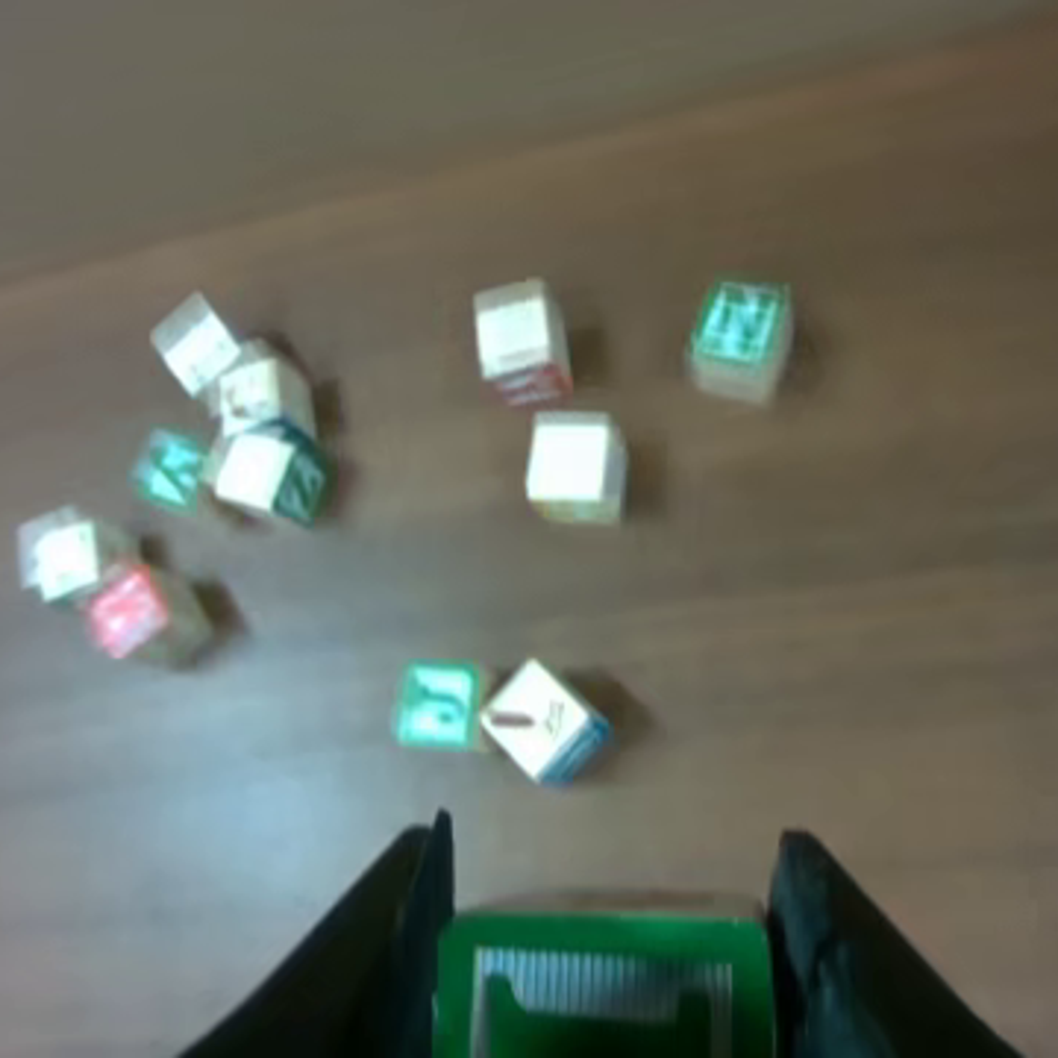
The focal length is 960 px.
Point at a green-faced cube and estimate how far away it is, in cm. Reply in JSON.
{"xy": [742, 336], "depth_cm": 35.3}
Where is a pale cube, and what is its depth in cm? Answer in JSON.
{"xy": [577, 451], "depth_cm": 35.6}
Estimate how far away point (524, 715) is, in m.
0.331
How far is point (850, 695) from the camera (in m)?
0.335
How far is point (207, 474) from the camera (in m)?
0.394
